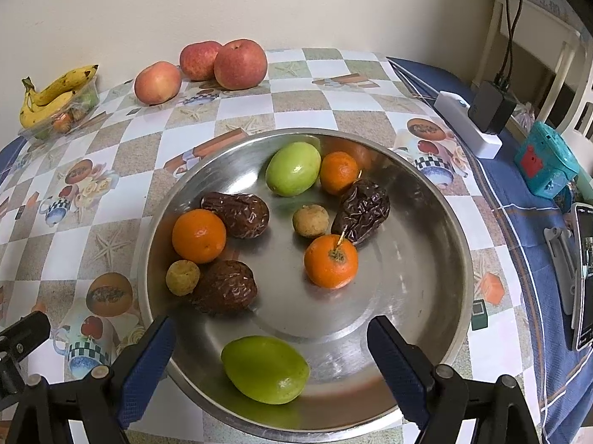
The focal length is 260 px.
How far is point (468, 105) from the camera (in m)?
0.250
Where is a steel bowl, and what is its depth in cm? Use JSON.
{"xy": [414, 274], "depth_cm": 17.5}
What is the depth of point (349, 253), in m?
0.158
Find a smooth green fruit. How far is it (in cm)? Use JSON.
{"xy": [265, 367], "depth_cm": 13.2}
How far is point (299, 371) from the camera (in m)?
0.132
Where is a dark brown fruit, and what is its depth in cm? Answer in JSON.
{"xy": [244, 214], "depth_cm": 18.0}
